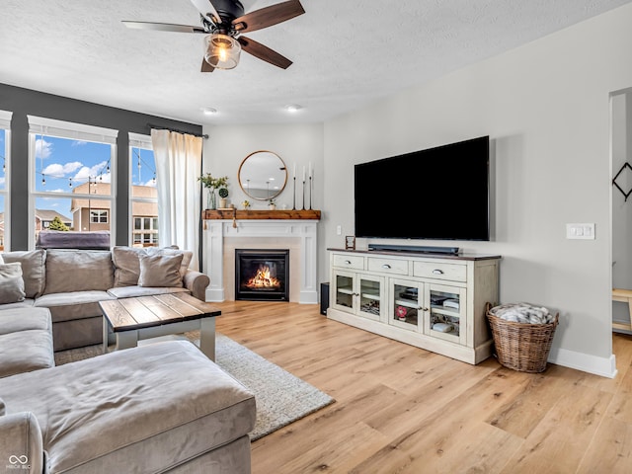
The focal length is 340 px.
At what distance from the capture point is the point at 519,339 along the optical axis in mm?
2418

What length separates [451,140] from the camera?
10.7 feet

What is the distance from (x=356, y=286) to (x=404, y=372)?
1.29m

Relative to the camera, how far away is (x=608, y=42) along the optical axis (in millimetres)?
2350

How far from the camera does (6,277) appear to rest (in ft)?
9.21

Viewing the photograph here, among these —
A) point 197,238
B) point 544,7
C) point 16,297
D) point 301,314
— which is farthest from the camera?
point 197,238

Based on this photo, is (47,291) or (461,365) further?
(47,291)

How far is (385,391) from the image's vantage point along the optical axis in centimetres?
213

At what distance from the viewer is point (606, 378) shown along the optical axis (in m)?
2.33

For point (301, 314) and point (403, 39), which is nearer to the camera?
point (403, 39)

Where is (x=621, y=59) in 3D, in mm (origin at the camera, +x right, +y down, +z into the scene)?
(2099, -1217, 2303)

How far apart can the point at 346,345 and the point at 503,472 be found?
1.64 meters

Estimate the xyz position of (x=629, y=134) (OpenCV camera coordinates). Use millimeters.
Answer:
(3193, -1041, 3414)

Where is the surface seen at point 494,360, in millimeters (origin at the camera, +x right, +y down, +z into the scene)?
(1420, 988, 2672)

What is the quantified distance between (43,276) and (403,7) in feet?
12.6

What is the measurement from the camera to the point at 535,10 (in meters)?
2.33

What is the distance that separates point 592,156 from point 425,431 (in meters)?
2.24

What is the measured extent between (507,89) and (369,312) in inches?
93.8

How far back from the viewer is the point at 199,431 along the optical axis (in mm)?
1099

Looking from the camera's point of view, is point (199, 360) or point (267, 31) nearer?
point (199, 360)

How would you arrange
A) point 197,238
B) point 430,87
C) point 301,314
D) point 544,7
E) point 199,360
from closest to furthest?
point 199,360
point 544,7
point 430,87
point 301,314
point 197,238

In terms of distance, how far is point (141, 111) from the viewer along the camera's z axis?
4.43m

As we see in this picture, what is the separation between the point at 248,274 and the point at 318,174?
178cm
